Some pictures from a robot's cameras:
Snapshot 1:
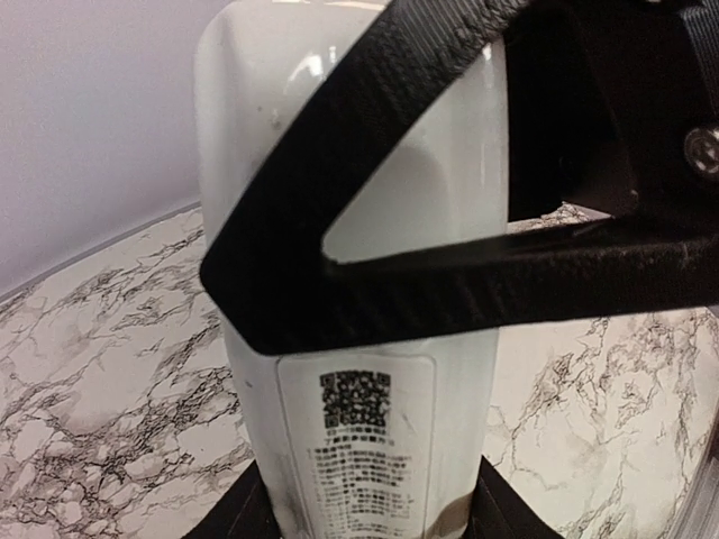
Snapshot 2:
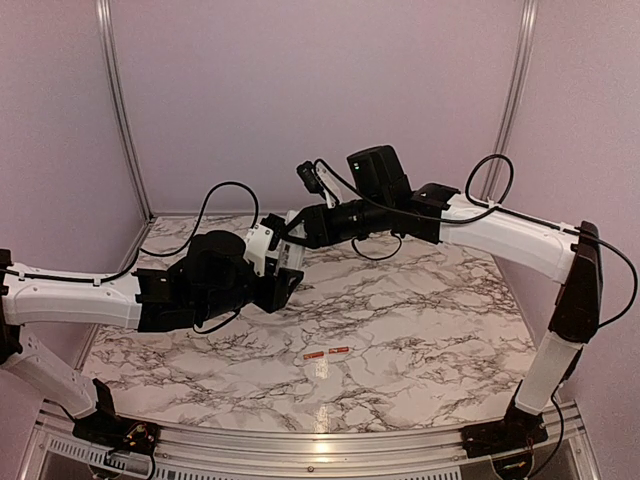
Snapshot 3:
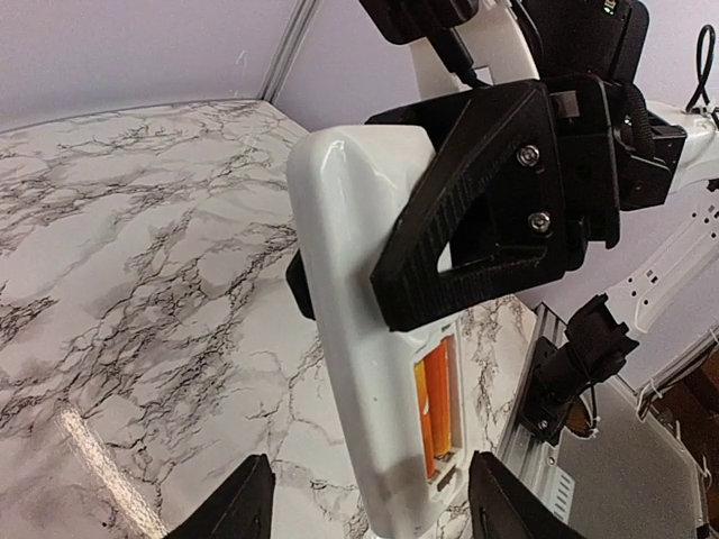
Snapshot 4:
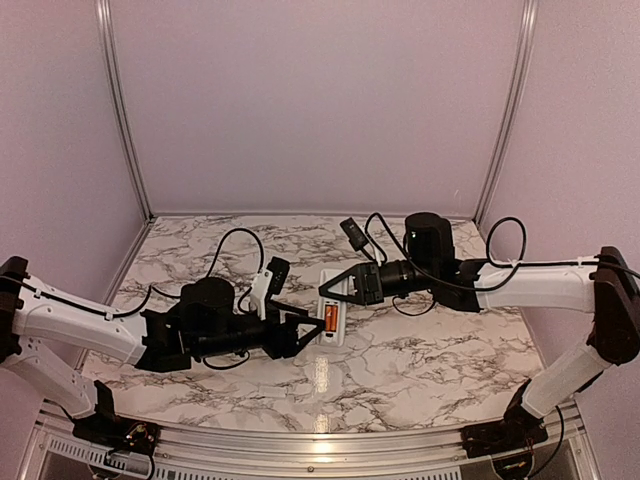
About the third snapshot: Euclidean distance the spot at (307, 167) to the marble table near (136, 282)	30.2 cm.
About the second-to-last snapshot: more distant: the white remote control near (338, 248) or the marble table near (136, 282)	The marble table.
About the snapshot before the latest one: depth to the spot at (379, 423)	9.2 cm.
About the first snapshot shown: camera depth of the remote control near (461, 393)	5.9 cm.
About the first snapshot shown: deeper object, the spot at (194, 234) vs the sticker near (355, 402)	The spot at (194, 234).
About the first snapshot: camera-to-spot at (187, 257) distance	45.0 cm.
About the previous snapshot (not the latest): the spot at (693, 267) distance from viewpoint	29.9 cm.
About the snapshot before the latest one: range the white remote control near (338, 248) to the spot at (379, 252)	0.9 cm.
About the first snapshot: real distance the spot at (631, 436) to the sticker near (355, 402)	40.2 cm.
